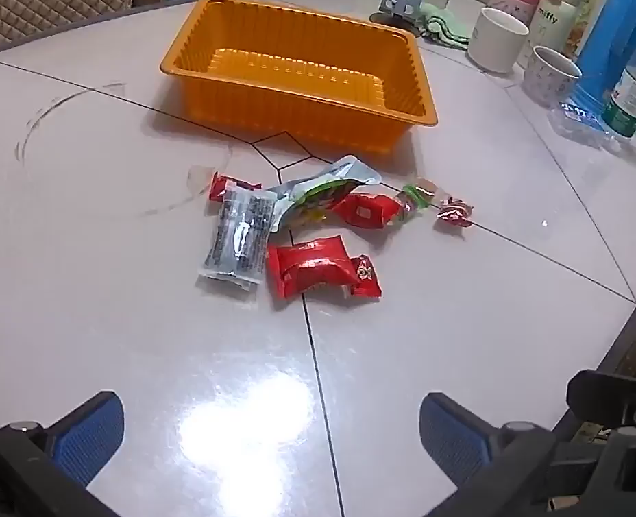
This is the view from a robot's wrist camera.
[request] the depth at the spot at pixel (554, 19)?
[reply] 28.2 inches
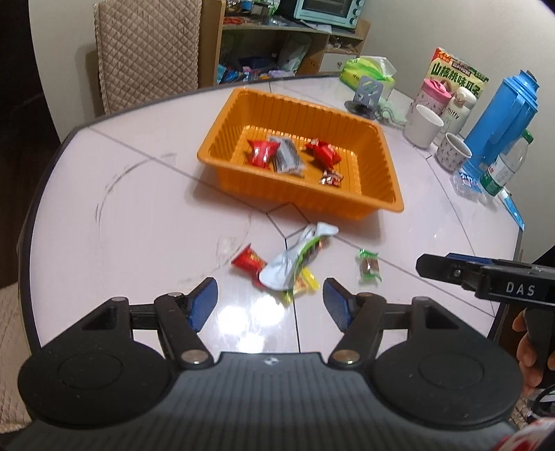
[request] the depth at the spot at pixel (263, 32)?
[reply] 47.6 inches
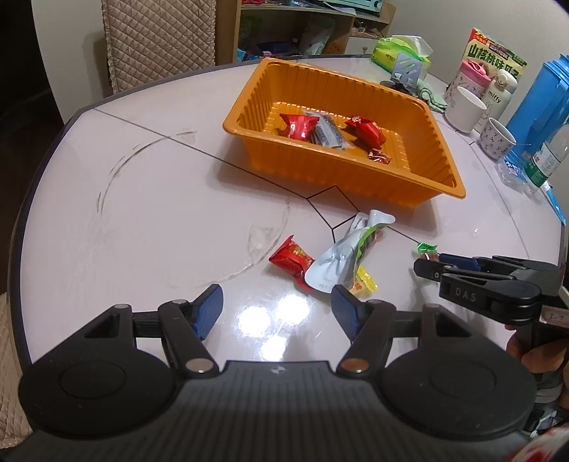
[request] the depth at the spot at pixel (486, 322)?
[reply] 9.2 inches
